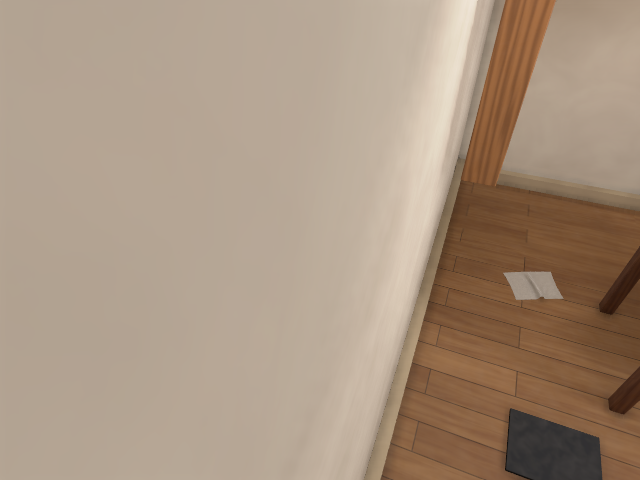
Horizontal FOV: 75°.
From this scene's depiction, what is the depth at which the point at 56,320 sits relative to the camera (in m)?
0.101

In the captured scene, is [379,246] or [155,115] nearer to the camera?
[155,115]

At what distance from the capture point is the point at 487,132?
4.404ft

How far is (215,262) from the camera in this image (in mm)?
165

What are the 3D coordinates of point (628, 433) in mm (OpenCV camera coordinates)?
(1265, 794, 1713)

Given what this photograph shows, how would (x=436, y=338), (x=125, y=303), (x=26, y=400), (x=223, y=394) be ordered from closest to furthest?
(x=26, y=400), (x=125, y=303), (x=223, y=394), (x=436, y=338)

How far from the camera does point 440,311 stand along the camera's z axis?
2.178 meters

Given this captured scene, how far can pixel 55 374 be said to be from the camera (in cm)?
10.5

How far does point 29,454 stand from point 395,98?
39.8 centimetres

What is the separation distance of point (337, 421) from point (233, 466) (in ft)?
1.217

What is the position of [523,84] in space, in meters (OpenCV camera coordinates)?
(0.590, -0.451, 1.211)

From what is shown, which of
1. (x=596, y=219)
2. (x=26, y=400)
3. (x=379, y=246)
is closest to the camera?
(x=26, y=400)

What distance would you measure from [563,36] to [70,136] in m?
2.878

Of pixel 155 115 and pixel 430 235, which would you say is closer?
pixel 155 115

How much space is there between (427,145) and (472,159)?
68.3 cm

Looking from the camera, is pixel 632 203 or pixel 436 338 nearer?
pixel 436 338

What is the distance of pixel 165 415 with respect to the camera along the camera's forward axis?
6.20 inches

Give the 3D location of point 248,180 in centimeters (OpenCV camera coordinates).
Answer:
(-3.0, -2.5, 17.4)

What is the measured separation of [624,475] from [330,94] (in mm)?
2044

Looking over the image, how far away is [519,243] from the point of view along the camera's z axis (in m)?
2.526

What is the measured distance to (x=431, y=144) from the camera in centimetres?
89.2

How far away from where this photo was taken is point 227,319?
0.613ft
